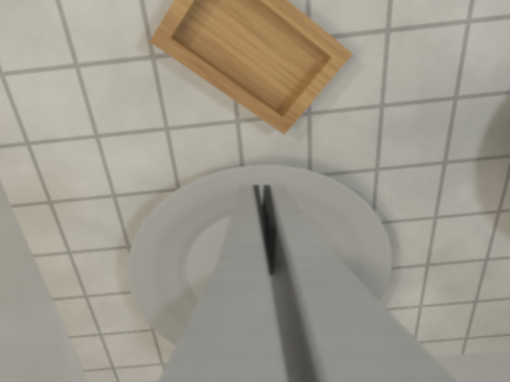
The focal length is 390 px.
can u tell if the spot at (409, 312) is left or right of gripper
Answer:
right
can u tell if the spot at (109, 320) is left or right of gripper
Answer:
left
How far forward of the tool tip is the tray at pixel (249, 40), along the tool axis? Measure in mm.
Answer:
127
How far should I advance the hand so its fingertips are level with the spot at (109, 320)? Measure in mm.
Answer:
120
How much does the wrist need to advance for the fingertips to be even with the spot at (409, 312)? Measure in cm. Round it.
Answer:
12
